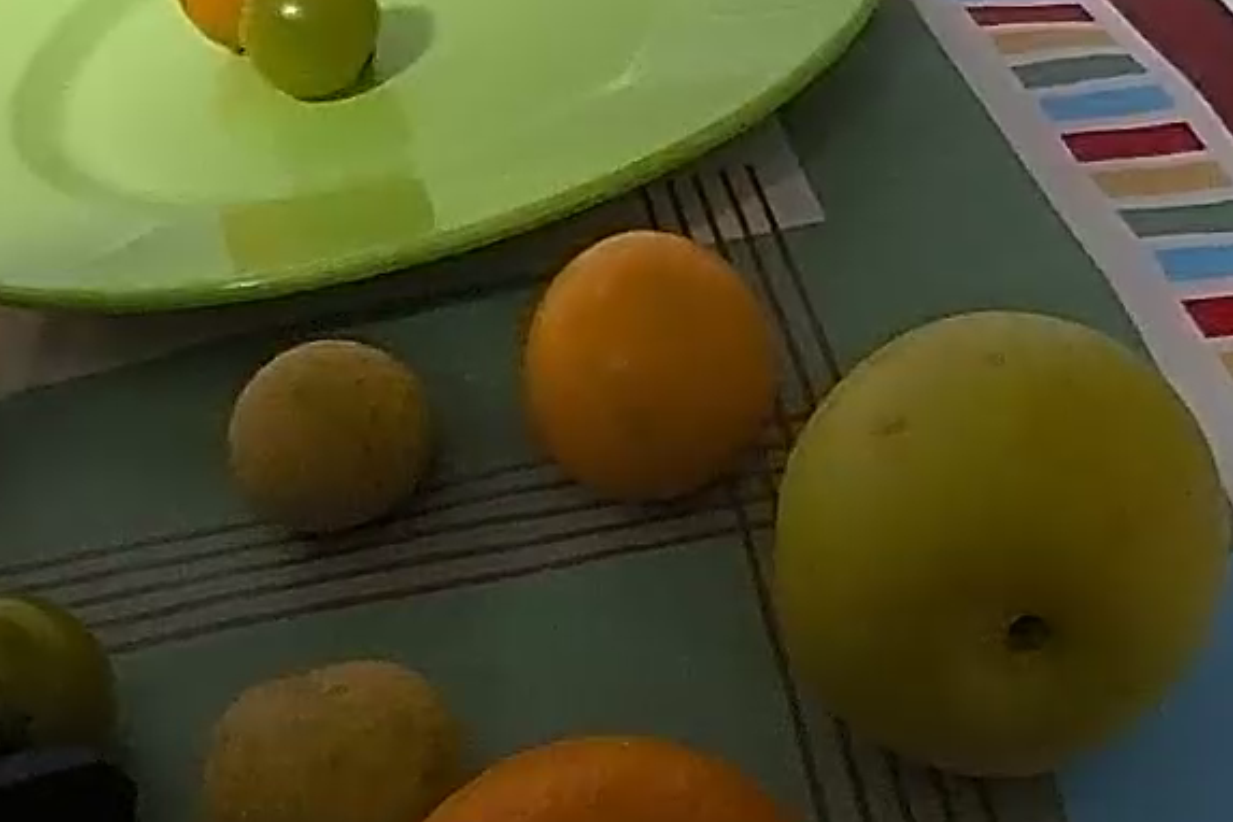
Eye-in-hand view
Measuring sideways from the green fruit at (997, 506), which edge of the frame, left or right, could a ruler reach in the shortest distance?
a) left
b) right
b)
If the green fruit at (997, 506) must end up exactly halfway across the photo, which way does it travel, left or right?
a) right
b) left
b)
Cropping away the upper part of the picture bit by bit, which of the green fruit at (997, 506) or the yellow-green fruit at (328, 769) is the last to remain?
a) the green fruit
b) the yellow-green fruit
b)
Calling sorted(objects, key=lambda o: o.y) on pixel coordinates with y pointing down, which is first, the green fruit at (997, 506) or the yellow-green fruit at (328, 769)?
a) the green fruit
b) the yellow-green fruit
a)
